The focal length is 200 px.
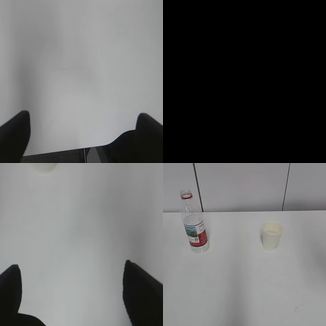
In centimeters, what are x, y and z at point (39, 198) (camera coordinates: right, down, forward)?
(-9.4, -10.2, 43.0)

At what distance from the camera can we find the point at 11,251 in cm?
42.0

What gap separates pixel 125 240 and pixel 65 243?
0.126m

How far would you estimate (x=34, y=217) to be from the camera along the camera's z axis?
42.6 cm

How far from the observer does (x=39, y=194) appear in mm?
430

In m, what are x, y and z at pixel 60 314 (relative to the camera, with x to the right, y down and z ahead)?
(-0.042, 0.143, 0.405)

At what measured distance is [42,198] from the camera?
429 mm

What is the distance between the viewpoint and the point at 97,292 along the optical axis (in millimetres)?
407

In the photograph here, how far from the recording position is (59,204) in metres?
0.427

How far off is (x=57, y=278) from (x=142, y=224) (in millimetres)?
212

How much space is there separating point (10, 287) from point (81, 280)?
12.45 inches

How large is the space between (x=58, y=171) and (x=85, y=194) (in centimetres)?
8.2

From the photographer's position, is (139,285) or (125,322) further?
(125,322)

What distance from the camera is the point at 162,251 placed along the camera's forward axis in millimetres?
411

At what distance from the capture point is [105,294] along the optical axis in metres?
0.406

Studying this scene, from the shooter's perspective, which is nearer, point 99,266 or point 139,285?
point 139,285

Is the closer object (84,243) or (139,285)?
(139,285)

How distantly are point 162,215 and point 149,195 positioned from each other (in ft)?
0.164

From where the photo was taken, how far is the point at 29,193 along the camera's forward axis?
1.414ft

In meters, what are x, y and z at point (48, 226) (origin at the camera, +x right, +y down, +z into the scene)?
(-0.071, -0.040, 0.423)

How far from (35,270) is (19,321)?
0.104 m
